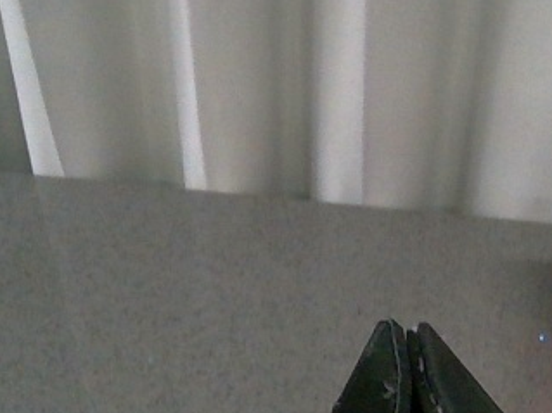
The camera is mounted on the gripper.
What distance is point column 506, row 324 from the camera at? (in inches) 21.3
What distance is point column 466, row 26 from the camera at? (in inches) 24.2
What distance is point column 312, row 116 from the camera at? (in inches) 27.4
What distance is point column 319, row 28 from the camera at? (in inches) 25.0
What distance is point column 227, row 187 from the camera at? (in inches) 29.0
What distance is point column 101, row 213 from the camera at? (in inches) 27.8
